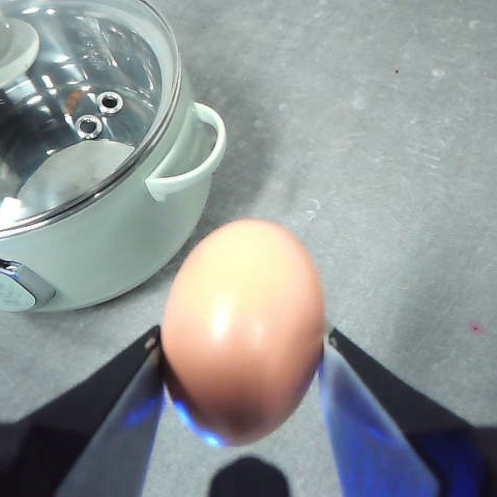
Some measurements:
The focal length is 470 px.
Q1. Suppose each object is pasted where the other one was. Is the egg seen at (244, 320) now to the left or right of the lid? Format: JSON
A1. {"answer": "left"}

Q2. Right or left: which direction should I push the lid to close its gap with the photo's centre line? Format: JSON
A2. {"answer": "right"}

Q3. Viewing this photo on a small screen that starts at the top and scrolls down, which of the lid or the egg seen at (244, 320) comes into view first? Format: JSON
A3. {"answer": "the lid"}

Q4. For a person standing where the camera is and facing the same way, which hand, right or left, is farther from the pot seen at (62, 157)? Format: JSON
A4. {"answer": "right"}

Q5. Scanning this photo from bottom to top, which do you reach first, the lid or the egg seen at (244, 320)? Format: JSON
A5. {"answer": "the egg"}

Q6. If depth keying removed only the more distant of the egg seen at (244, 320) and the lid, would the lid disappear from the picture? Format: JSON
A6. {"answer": "yes"}

